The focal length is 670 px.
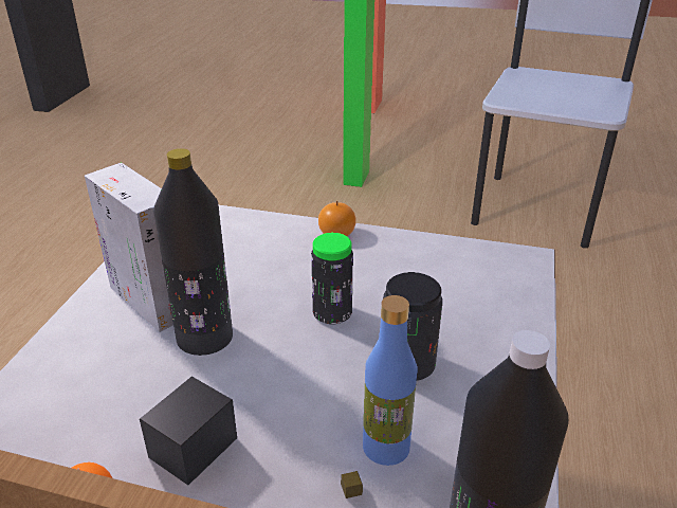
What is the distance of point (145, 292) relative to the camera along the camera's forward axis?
3.333 feet

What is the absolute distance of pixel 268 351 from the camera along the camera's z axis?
100.5 cm

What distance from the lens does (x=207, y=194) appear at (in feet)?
2.92

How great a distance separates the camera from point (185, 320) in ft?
3.15

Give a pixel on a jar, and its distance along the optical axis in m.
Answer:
(332, 277), 1.000 m

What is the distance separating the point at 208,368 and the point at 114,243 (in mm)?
251

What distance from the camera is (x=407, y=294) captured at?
35.12 inches

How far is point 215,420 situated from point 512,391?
39.1 cm

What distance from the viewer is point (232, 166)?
9.394 feet

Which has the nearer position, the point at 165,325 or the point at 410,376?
the point at 410,376

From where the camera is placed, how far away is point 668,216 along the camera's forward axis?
99.22 inches

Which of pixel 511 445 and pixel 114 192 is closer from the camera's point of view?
pixel 511 445

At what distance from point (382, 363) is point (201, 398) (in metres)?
0.24

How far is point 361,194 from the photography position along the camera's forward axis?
266.1 cm

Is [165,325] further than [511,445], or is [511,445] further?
[165,325]

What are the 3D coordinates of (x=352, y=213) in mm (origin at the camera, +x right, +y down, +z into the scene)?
(26, -75, 1241)

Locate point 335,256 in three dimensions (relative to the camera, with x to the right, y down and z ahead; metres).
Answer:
(-0.004, 0.004, 0.983)

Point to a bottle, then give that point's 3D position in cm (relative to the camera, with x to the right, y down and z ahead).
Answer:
[193, 258], at (-19.7, 0.6, 90.0)

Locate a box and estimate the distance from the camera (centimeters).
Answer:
(189,429), 78.6 centimeters

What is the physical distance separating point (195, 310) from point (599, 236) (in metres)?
1.84
